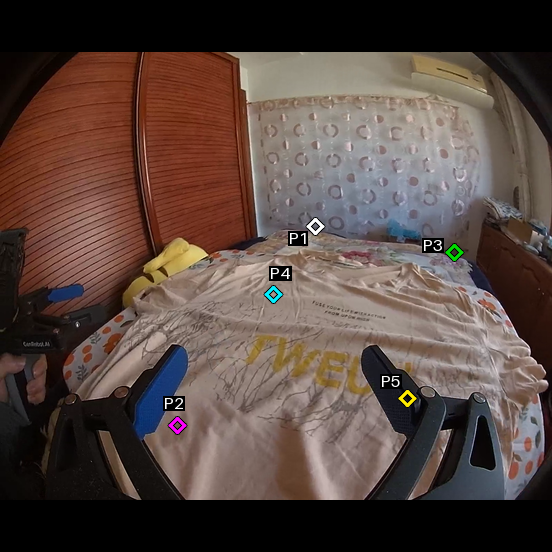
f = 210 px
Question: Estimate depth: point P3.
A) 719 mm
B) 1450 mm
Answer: B)

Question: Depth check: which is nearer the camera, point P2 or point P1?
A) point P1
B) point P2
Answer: B)

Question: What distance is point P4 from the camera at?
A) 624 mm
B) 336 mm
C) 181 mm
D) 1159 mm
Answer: B)

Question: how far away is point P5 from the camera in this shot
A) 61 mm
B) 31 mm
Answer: A)

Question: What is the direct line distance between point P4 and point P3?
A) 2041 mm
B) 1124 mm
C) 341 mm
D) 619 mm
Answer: A)

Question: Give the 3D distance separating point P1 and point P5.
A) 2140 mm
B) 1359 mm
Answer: A)

